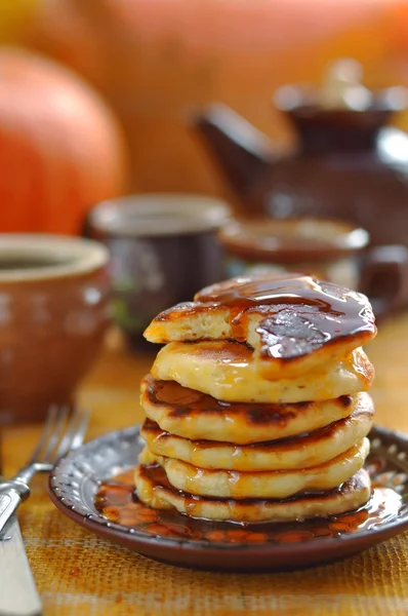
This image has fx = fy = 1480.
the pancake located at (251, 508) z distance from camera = 579 millimeters
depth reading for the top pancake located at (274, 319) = 579 millimeters
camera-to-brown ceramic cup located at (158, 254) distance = 911 millimeters
